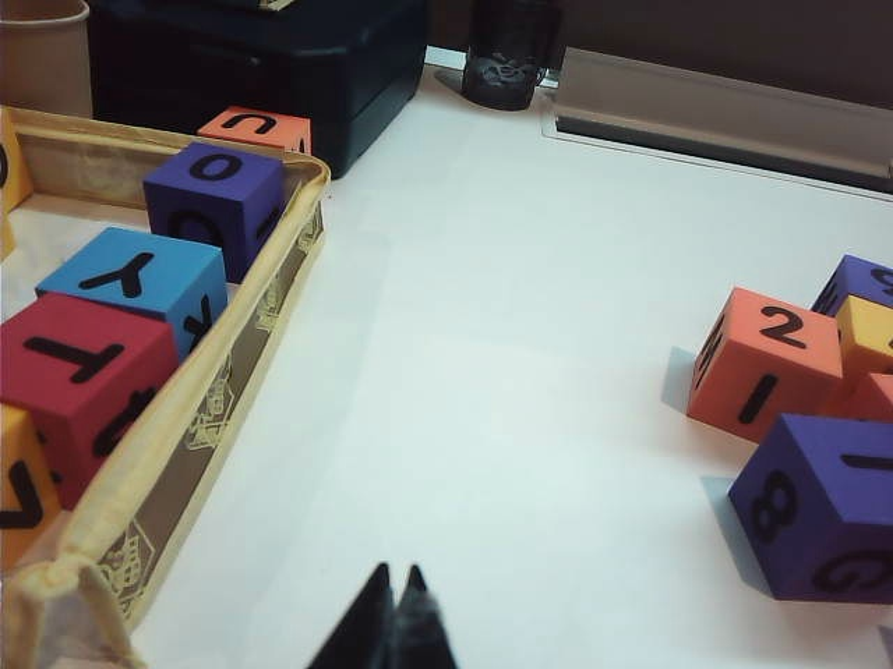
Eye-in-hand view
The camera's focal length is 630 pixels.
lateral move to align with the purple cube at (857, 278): Right 8.9 inches.
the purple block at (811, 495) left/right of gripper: Right.
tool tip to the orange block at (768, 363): 9.4 inches.
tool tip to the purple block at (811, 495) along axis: 4.2 inches.
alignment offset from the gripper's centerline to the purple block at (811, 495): Right 5.2 inches, down 3.1 inches.
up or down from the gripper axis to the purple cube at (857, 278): Down.
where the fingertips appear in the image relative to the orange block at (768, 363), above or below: Below.
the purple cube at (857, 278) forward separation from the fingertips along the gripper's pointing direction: 10.2 inches.
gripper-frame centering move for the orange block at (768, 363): Right 5.7 inches, down 2.7 inches.
